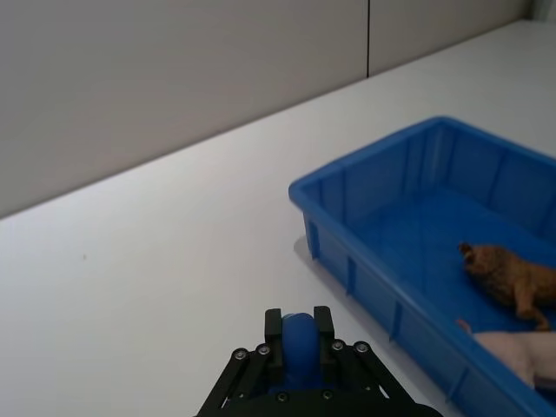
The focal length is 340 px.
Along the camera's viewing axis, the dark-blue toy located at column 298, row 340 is 16 cm out.
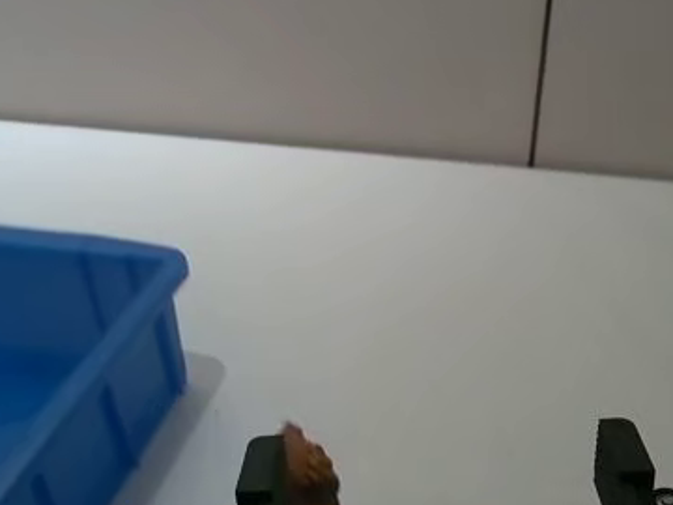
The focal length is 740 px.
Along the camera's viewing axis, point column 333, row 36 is 55 cm out.
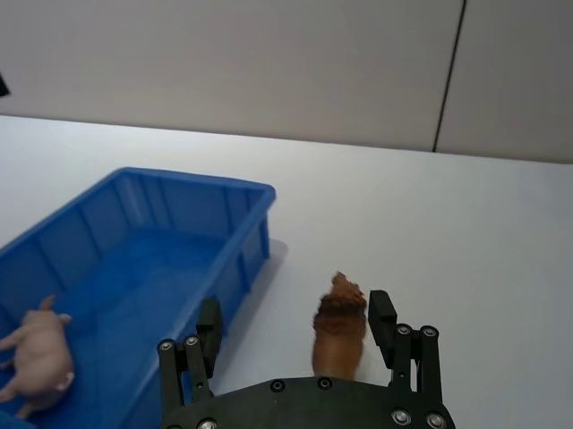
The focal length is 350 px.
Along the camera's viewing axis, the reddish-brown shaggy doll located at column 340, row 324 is 21 cm out.
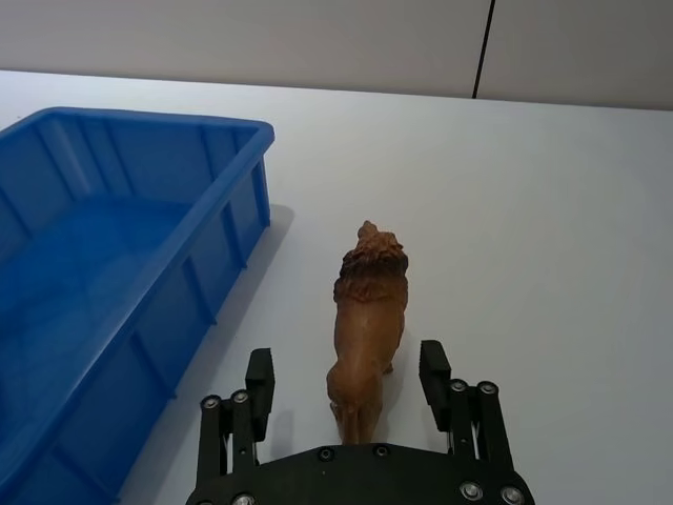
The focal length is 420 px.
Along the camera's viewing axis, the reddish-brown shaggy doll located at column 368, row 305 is 18 cm out.
